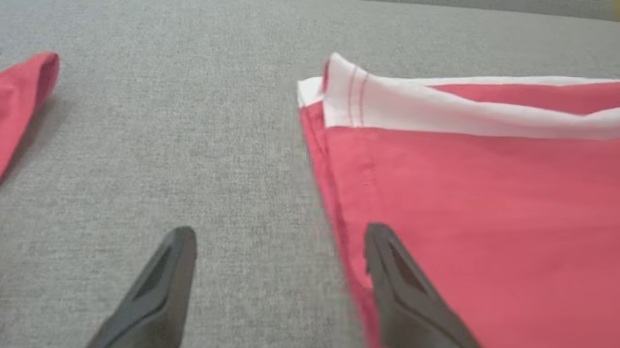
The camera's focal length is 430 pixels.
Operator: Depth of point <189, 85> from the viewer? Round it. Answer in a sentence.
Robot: The image puts point <189, 85> at a depth of 9 in.
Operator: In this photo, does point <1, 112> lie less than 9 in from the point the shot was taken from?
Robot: Yes
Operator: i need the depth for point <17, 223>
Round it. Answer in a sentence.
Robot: The camera depth at point <17, 223> is 6 in.
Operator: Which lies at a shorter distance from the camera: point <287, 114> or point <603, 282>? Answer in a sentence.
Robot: Of point <287, 114> and point <603, 282>, nearest the camera position is point <603, 282>.
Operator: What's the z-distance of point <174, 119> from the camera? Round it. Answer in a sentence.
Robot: Relative to the camera, point <174, 119> sits at a depth of 8 in.
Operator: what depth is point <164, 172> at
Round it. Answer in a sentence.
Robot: The distance between the camera and point <164, 172> comes out to 7 in.
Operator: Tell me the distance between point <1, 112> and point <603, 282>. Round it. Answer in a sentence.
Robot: The segment joining point <1, 112> and point <603, 282> has a length of 9 in.
